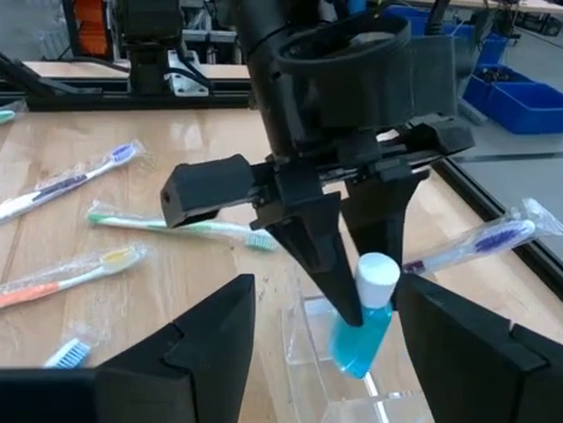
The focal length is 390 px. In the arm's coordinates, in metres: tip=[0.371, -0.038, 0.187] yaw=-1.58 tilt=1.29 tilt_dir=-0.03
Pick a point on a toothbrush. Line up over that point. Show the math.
Toothbrush: at (120, 260)
Going straight down, the gripper lands: below the image
Offset right in the image: about -0.141 m
Offset up in the image: about 0.169 m
Image right, in the arm's axes = (cos(yaw), sin(yaw)) = (cos(-1.58), sin(-1.58)) = (-0.009, -1.000)
Image up, in the arm's axes = (-sin(yaw), cos(yaw)) = (1.000, -0.009)
Move = offset right * image right + offset up * image up = -0.141 * (-0.009, -1.000) + 0.169 * (1.000, -0.009) = (0.170, 0.139) m
Target = tip + move = (0.371, -0.038) + (0.170, 0.139) = (0.541, 0.101) m
Length of the move = sqrt(0.170^2 + 0.139^2) = 0.220 m
Lined up before moving (within 0.02 m)? 0.220 >= 0.02, so no
